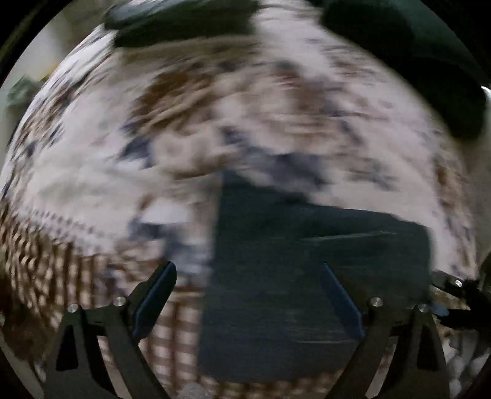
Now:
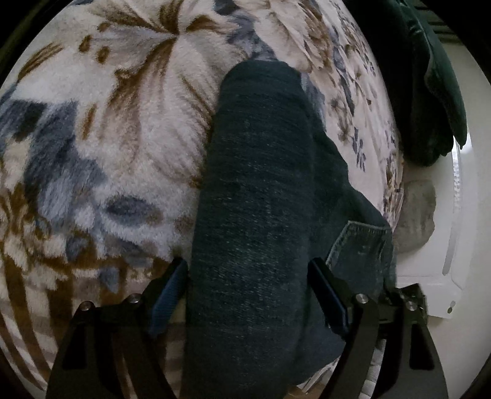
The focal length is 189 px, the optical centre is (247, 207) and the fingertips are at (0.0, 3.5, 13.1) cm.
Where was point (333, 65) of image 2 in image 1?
[326, 120]
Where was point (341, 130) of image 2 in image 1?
[352, 174]
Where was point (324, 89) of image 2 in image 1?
[322, 149]
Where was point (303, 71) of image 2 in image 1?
[297, 150]
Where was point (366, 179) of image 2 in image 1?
[402, 198]
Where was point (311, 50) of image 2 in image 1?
[300, 122]
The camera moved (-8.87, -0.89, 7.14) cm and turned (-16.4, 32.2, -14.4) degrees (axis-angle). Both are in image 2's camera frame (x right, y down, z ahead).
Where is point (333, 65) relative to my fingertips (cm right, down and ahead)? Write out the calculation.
Match in image 1: (326, 120)
Lens distortion: too large to triangulate
Depth ~ 17.4 cm
Right of the camera ~ 11.1 cm
Down from the camera ~ -18.4 cm
From the fingertips = (right, down, depth) - fingertips = (11.1, -18.4, 17.4) - (0.0, 3.5, 13.1) = (11.1, -21.9, 4.3) cm
Between the fingers? no
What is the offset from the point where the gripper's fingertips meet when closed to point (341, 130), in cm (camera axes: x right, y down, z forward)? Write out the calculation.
Match in image 1: (352, 174)
Lens distortion: large, but it mostly cancels out here
Corrected for the turn = (352, 174) rotated by (16.4, -32.2, 14.4) degrees = (251, 136)
Shift in x = 251 - 341 = -90 px
Pixels from centre = 251 - 247 = 4 px
Depth = (focal length * move right - pixels from centre * move ahead) / shift = (189 * (-8.87) - 4 * 7.14) / (-90) = (-1676.43 - 28.56) / (-90) = -1704.99 / (-90) = 18.9 cm
Right of the camera ~ 11.0 cm
Down from the camera ~ -9.1 cm
From the fingertips = (right, down, depth) - fingertips = (11.0, -9.1, 18.9) - (0.0, 3.5, 13.1) = (11.0, -12.6, 5.8) cm
Between the fingers? no
